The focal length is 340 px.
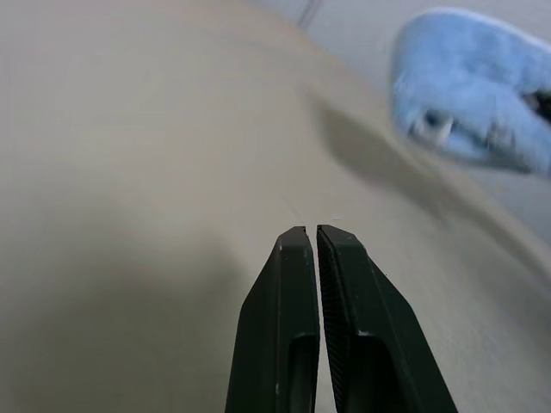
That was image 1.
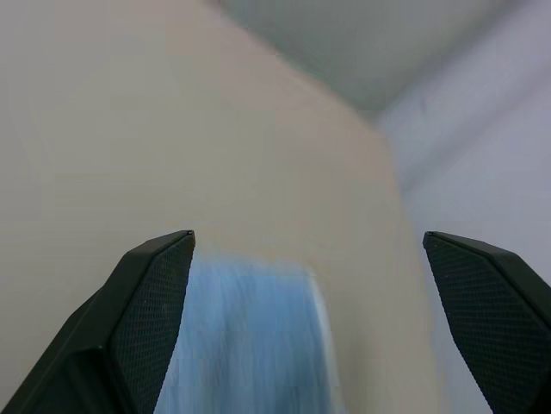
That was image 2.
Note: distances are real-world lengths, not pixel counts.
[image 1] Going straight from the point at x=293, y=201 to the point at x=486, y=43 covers 19.6 centimeters.
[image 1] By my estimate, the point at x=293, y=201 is 22.5 centimeters from the camera.
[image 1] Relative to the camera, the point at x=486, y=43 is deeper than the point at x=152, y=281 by 12.8 centimeters.
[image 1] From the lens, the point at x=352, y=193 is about 28.4 centimeters away.
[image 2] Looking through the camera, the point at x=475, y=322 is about 7.7 centimeters away.
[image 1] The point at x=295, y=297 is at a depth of 6.6 centimeters.
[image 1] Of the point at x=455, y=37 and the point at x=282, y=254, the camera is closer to the point at x=282, y=254.
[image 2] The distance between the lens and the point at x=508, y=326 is 6.6 centimeters.
